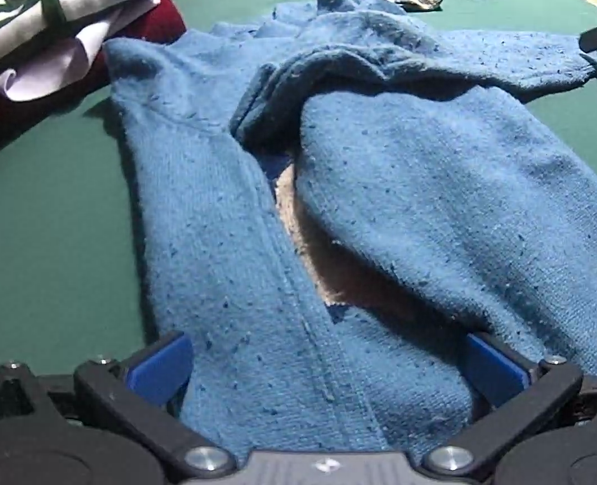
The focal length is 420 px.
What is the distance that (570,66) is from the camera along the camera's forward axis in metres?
0.258

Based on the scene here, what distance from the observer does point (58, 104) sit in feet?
1.132

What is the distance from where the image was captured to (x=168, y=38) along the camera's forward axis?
36.4 cm

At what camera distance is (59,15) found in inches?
11.64

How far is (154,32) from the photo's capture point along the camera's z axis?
1.172ft

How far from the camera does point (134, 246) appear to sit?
20.6 cm
